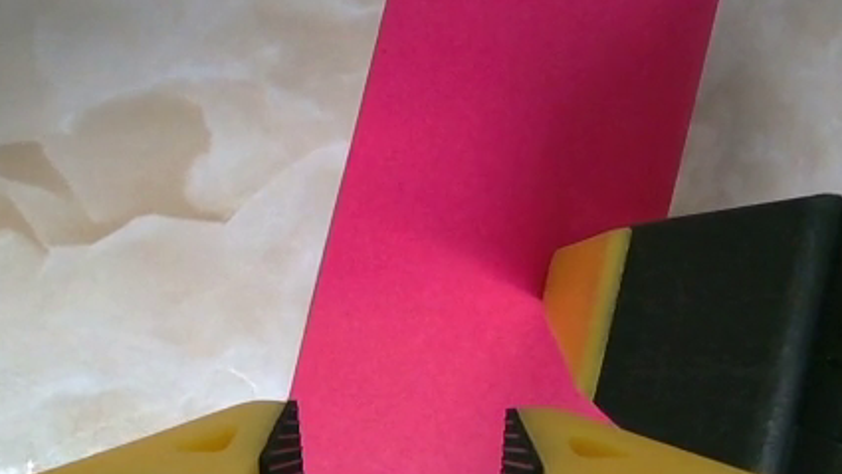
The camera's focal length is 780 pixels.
1. How far sideways must you move the gripper to be aligned with the paper seen at 549,16? (Unit: mm)
Right by 37 millimetres
2. Approach-axis distance from fingertips to the paper seen at 549,16, please. (Unit: mm)
124 millimetres
3. Vertically, in the gripper's view, how far is the paper seen at 549,16 from the jaws' center line? (Unit: mm)
Up by 17 millimetres
